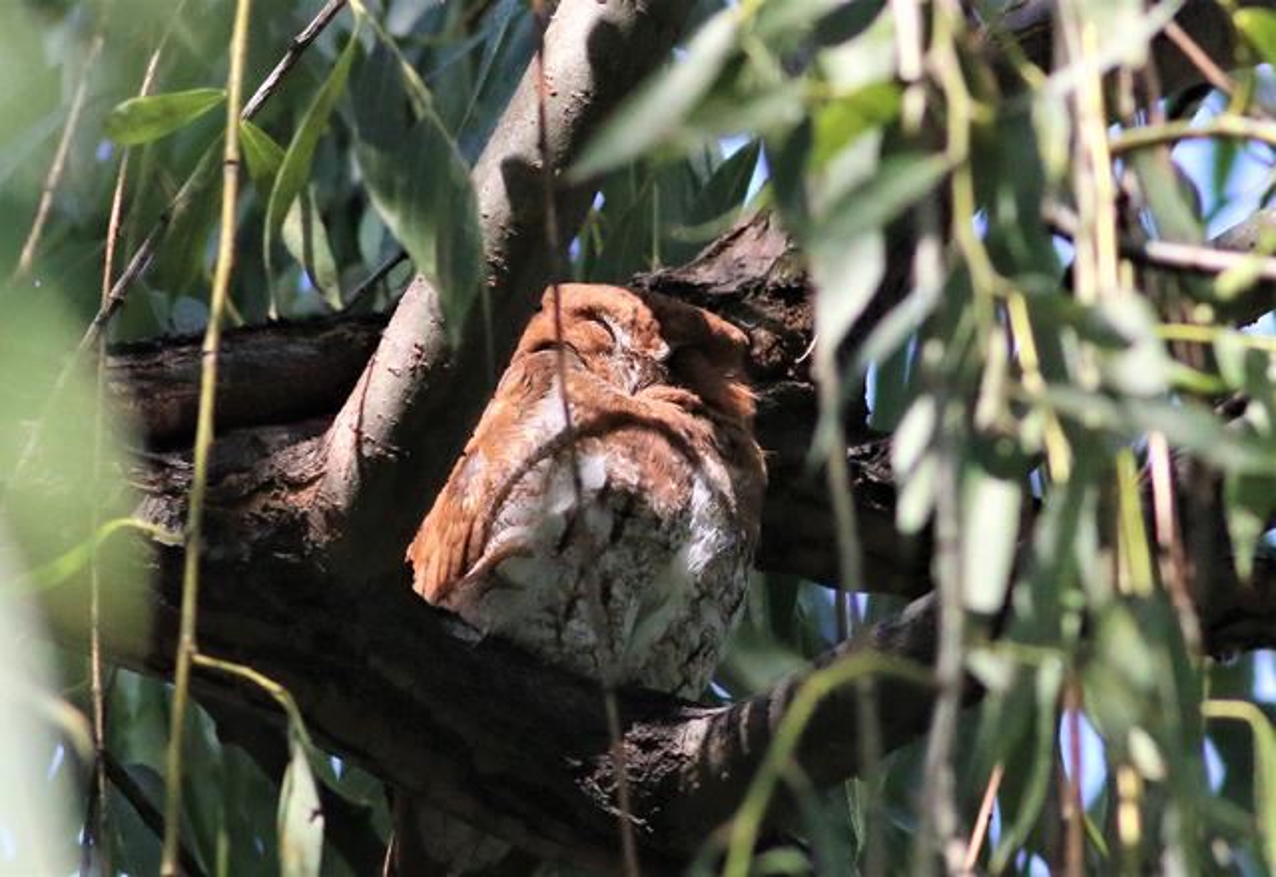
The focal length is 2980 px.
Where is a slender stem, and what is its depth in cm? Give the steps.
Pixel: (58, 162)
Opposite edges: (18, 280), (100, 32)
Size in pixels = sqrt((100 - 18)^2 + (280 - 32)^2) = 261 px
Real size ≈ 8.5 cm
Distance from the camera = focal length * real size / size in pixels = 2980 * 8.5 / 261 = 97.0 cm
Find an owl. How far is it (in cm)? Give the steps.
Pixel: (607, 493)
Opposite edges: (567, 668), (650, 293)
Size in pixels = sqrt((650 - 567)^2 + (668 - 293)^2) = 384 px
Real size ≈ 18.0 cm
Distance from the camera = focal length * real size / size in pixels = 2980 * 18.0 / 384 = 139.7 cm
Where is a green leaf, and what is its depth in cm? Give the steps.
Pixel: (419, 182)
Opposite edges: (371, 54), (459, 333)
Size in pixels = sqrt((459 - 371)^2 + (333 - 54)^2) = 293 px
Real size ≈ 9.7 cm
Distance from the camera = focal length * real size / size in pixels = 2980 * 9.7 / 293 = 98.7 cm
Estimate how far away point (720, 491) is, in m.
1.404
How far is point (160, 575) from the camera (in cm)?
114.6
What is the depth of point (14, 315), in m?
1.062
